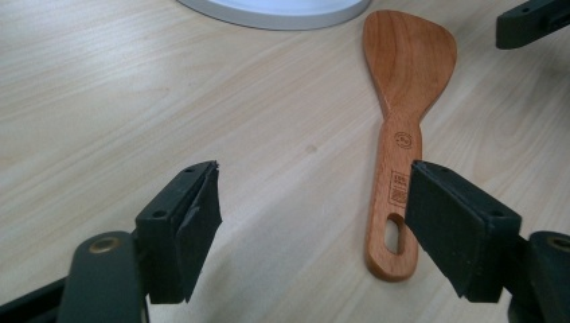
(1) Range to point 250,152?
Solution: 16.2 cm.
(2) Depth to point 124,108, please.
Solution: 16.6 cm.
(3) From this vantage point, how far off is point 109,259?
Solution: 6.0 cm.
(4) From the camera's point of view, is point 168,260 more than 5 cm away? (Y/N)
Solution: Y.
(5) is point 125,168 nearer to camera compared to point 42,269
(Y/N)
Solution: N.
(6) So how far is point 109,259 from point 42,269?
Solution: 8.9 cm.
